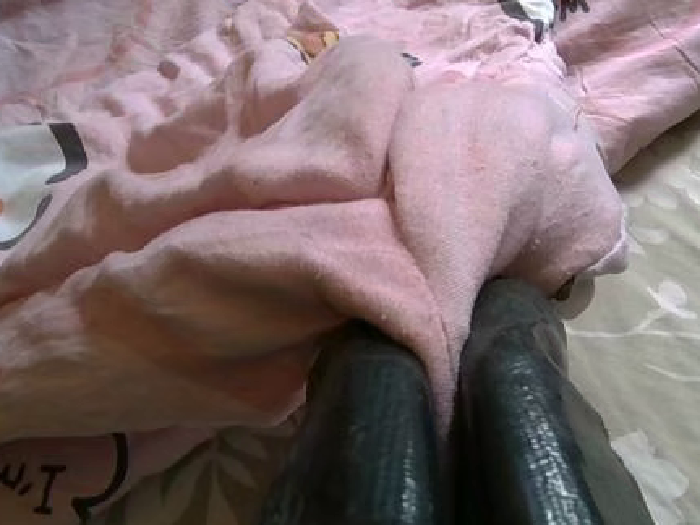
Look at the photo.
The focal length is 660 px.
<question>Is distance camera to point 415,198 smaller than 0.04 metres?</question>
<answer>nope</answer>
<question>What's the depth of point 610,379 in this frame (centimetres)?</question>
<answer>Somewhere near 30.6 centimetres.</answer>
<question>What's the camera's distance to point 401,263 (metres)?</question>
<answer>Its depth is about 0.075 metres.</answer>
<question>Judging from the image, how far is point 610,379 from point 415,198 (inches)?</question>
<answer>Approximately 10.4 inches.</answer>
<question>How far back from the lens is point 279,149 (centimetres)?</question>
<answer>Close to 10.5 centimetres.</answer>
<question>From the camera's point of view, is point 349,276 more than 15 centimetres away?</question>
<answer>nope</answer>
